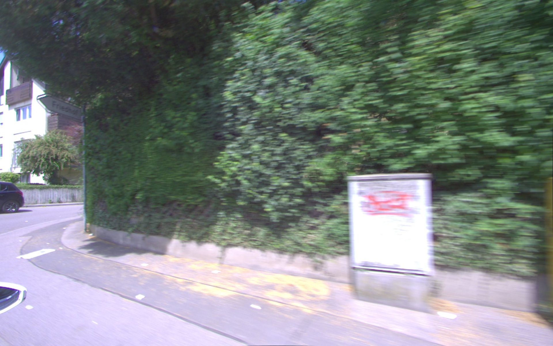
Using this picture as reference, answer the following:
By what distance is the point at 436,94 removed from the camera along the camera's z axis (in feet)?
9.40

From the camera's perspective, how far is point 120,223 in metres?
5.90

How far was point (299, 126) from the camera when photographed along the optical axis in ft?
11.7

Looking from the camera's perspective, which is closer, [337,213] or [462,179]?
[462,179]

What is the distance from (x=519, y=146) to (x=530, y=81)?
1.88ft

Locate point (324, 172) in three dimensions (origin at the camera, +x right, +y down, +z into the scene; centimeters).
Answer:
(60, -7, 354)

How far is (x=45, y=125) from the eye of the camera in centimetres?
2208

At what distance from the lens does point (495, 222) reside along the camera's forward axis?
9.45 ft

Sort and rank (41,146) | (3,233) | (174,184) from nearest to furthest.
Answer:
(174,184) < (3,233) < (41,146)

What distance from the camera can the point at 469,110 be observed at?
2782 millimetres

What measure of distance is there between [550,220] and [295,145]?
2.65m

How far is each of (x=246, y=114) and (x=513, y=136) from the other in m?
2.99

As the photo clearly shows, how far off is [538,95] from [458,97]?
0.62 metres

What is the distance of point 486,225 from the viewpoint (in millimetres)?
2841

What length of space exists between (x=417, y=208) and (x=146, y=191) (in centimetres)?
446

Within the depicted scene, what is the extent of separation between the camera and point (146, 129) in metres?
5.07

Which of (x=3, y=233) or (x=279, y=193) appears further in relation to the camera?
(x=3, y=233)

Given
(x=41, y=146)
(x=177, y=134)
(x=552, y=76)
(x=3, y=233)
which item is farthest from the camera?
(x=41, y=146)

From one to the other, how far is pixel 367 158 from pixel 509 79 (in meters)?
1.49

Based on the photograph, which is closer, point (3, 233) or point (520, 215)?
point (520, 215)

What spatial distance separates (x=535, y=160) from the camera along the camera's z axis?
8.64 ft

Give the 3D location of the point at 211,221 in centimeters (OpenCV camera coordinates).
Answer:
(-103, 66, 447)

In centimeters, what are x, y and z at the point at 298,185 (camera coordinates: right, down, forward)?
(29, 9, 375)
